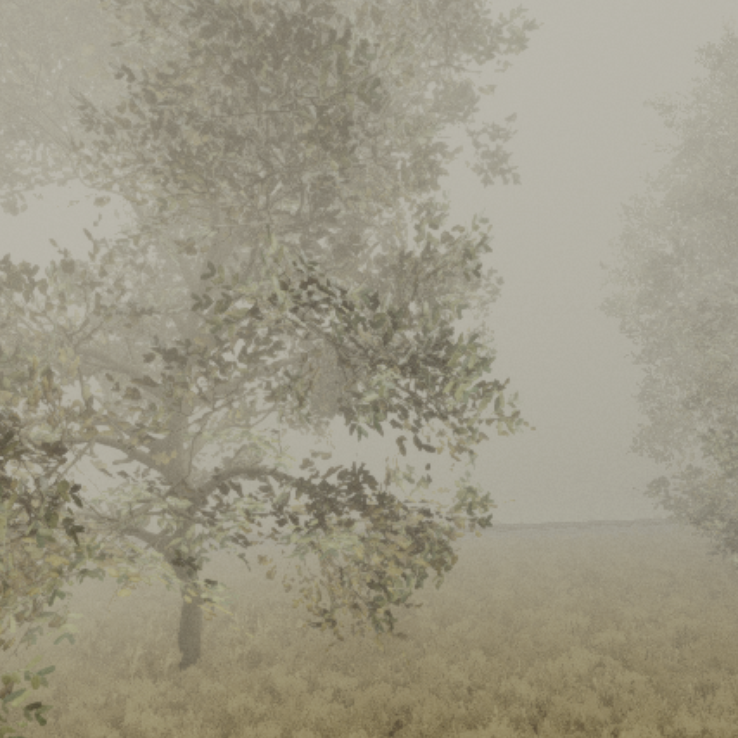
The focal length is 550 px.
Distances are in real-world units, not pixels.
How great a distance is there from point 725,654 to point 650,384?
54.1 feet

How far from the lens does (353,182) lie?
10974 mm

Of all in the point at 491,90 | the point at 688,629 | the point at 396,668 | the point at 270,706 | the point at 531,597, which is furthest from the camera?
the point at 531,597

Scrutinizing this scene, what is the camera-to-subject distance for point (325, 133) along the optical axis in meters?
6.57

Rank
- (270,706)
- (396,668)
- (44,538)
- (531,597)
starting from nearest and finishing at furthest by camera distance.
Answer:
(44,538), (270,706), (396,668), (531,597)

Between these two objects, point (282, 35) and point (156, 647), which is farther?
point (156, 647)

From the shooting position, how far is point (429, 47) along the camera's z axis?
34.4 ft

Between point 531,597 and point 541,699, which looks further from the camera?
point 531,597

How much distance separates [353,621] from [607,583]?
28.6 feet

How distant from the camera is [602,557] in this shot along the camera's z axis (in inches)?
881

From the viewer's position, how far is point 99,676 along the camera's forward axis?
31.0 feet

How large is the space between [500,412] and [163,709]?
7088 millimetres

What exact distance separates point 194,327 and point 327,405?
3.48 metres

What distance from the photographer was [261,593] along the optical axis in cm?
1666

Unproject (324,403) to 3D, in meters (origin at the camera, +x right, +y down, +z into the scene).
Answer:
(-1.05, 0.82, 13.02)

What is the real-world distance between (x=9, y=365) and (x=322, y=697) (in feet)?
23.0

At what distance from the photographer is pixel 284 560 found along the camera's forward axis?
22.6 m

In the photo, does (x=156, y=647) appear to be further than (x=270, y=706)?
Yes

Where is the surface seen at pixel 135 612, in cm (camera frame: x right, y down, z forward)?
(-652, 682, 1554)

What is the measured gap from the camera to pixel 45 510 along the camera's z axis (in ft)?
19.4

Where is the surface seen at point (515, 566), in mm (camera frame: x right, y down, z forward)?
(5548, 7442, 20766)

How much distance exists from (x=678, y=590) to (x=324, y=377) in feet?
40.9
